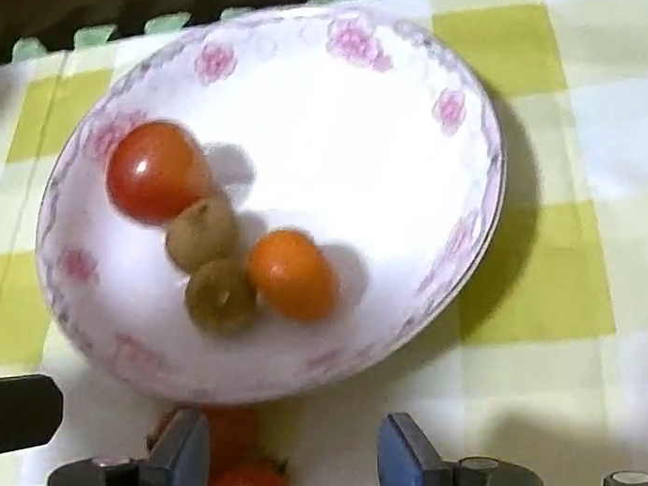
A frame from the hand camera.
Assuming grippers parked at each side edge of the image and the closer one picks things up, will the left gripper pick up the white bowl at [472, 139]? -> no
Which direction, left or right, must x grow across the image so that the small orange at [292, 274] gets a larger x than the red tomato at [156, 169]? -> right
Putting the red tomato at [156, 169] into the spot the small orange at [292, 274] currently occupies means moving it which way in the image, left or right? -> right
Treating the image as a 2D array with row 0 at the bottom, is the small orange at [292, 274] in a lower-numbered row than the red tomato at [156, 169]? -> yes
